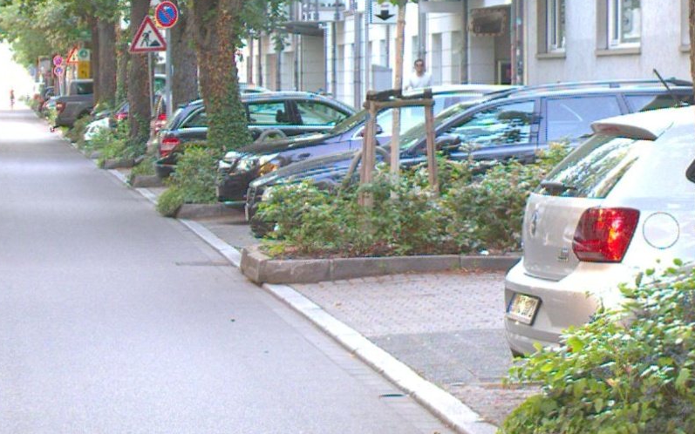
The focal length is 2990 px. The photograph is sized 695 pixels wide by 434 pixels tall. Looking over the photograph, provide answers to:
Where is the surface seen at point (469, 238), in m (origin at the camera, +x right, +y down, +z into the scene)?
(0.99, 0.18, 24.39)

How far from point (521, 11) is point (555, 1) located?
5488mm

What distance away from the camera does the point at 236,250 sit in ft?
94.4

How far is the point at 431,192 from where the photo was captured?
79.0 feet

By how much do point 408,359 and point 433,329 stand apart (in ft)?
6.81

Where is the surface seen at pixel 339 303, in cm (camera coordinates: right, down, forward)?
(-5, 62, 2155)

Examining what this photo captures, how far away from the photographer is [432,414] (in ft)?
47.8

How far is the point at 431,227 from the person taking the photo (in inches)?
953

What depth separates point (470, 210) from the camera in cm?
2420

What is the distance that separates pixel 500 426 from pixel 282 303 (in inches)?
316

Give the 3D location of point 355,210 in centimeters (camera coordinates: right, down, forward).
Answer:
(6, -5, 2407)

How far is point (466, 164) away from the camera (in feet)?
85.3

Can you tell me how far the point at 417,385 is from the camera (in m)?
16.1

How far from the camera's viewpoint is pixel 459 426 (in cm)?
1414

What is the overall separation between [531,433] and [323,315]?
8905mm

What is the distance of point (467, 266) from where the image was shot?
23.7m
